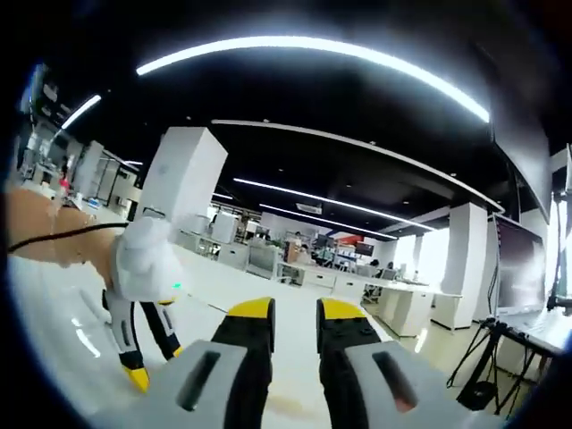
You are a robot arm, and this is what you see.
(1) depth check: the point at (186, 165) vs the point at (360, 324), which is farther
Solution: Farther: the point at (186, 165)
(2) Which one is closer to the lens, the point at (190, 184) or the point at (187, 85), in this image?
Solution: I'd say the point at (187, 85).
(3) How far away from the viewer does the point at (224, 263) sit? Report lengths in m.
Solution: Roughly 2.41 meters from the viewpoint.
